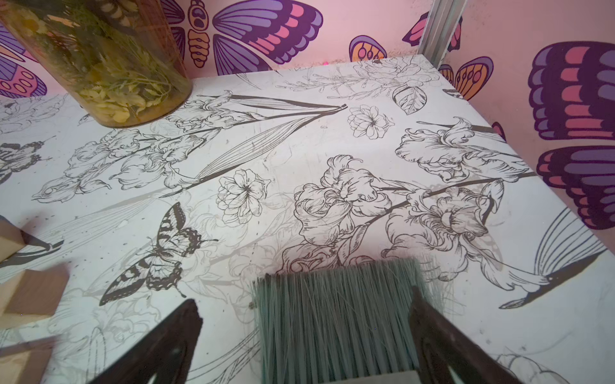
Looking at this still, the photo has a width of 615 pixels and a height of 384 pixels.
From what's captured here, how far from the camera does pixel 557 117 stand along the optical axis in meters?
0.24

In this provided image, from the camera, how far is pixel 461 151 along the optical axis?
9.53 inches

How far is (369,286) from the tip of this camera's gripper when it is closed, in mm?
77

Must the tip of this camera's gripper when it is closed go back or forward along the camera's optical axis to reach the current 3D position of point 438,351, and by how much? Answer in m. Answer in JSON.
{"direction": "back", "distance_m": 0.019}

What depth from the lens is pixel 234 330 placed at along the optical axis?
0.15 m

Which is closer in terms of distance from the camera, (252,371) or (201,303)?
(252,371)

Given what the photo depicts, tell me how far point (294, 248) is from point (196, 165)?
0.494 feet

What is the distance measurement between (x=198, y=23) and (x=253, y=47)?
89 mm

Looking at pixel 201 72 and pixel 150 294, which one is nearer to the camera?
pixel 150 294

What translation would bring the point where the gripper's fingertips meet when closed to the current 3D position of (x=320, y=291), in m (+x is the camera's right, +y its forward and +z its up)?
(0.012, 0.060, -0.019)

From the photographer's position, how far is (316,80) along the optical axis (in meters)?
0.35

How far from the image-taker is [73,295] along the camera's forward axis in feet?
0.56

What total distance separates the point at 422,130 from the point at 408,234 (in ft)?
0.47

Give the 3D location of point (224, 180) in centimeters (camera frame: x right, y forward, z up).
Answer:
(-8.4, 23.4, 0.7)

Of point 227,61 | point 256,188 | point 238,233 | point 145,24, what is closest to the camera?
point 238,233

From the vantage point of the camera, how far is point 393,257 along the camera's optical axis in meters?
0.18

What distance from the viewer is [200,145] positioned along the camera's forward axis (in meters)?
0.27

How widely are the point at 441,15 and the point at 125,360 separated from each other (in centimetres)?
51.6

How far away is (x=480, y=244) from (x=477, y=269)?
22 mm

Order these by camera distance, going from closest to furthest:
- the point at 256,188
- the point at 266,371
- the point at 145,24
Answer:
the point at 266,371 → the point at 256,188 → the point at 145,24

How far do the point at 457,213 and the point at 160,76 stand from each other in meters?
0.38

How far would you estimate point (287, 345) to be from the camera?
0.457 ft

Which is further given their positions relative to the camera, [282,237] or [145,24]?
[145,24]

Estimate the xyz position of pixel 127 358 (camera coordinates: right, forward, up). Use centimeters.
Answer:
(-5.3, 6.5, -4.8)

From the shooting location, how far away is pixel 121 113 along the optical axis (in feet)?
0.95

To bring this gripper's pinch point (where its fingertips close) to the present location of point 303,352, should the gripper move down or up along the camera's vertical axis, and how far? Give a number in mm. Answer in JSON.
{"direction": "down", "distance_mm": 46}

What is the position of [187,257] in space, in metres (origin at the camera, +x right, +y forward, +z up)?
(-0.098, 0.186, -0.056)
